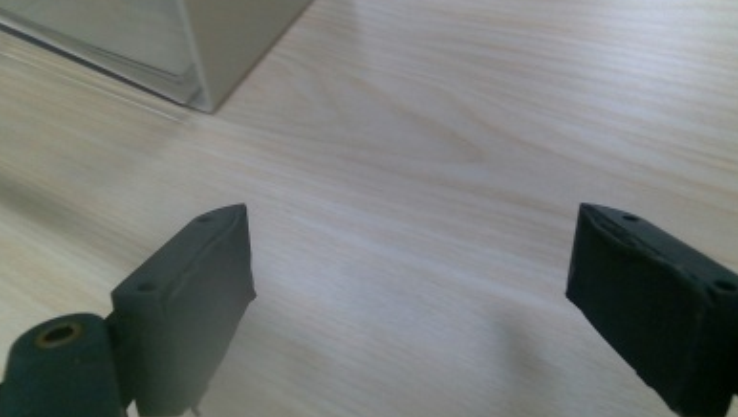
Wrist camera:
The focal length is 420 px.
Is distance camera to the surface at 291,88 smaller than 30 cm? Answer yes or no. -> yes
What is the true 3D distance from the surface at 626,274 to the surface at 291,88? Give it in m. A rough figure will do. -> About 0.15 m, straight-line.
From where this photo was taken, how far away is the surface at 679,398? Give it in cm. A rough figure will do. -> Close to 7 cm.
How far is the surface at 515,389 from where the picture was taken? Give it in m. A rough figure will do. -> It's 0.12 m away.
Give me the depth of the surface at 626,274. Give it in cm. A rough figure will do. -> 8 cm, roughly.
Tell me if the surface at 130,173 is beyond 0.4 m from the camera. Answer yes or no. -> no
